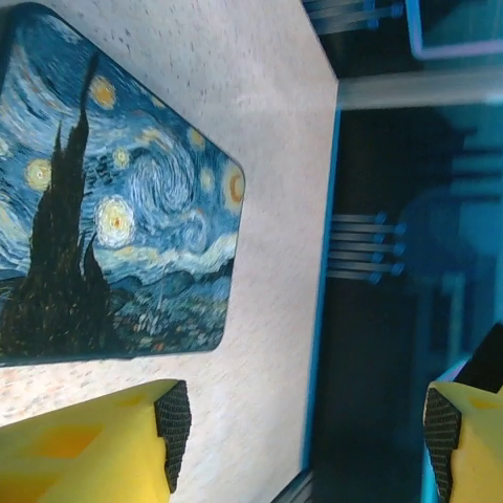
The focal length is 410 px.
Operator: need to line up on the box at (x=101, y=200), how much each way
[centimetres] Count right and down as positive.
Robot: (-8.7, -1.3)
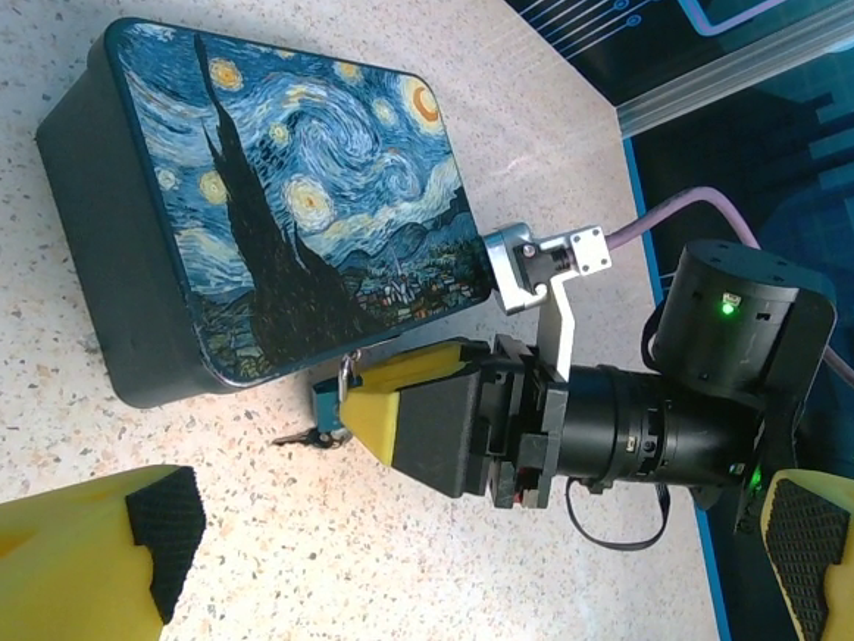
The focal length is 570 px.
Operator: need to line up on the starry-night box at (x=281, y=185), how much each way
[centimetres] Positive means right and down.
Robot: (-7.6, -0.8)
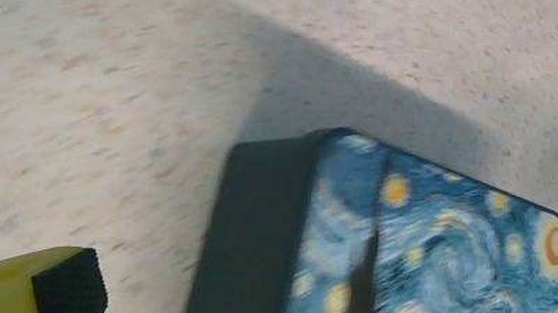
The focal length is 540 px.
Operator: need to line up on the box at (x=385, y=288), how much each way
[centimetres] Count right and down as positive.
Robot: (0.8, 8.9)
